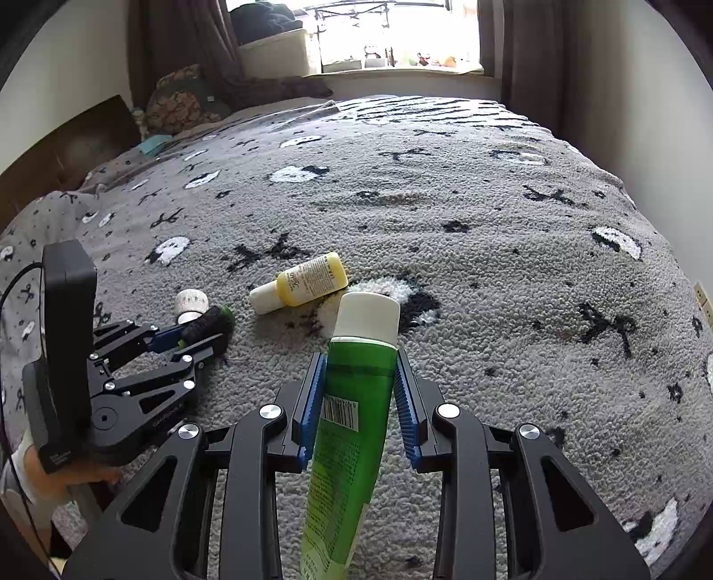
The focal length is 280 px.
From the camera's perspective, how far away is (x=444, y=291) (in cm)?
21.7

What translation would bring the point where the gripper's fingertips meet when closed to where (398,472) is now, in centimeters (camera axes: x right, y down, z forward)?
(2.3, 6.5, 0.2)

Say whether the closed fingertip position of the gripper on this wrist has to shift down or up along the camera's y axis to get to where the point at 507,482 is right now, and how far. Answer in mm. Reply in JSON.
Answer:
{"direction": "down", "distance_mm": 17}

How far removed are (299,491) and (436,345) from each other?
5.25 inches

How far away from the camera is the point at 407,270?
0.235 meters

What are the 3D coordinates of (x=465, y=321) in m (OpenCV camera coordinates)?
(0.082, 0.021, 0.195)

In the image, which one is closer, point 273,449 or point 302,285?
point 273,449

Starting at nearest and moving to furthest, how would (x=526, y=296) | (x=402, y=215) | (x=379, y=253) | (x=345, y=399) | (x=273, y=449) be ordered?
(x=273, y=449), (x=345, y=399), (x=526, y=296), (x=379, y=253), (x=402, y=215)

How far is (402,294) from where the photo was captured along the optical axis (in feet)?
0.722

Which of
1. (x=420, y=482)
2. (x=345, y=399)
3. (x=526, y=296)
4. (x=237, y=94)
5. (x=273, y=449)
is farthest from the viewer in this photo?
(x=237, y=94)

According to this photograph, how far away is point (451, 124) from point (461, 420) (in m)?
0.639

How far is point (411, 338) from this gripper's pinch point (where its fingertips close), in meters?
0.075

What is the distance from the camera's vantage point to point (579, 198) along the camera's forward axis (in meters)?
0.290

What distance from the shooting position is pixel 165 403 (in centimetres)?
11.8

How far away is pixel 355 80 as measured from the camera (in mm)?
1114

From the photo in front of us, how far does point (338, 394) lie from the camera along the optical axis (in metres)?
0.102

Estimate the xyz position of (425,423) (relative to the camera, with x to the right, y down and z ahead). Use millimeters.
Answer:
(21, 39, 74)

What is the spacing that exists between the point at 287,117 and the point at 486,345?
35.02 inches

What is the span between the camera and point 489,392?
155mm

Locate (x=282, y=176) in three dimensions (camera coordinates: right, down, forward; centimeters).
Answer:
(-11.7, -18.6, 40.1)

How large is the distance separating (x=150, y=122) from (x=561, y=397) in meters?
1.940

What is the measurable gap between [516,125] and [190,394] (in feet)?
2.715

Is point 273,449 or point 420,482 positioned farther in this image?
point 420,482

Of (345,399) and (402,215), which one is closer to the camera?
(345,399)

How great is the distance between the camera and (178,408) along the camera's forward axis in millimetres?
124

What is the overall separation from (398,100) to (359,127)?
19.07 inches

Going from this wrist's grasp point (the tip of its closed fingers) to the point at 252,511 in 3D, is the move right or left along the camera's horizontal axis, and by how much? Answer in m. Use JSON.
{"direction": "left", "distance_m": 0.023}
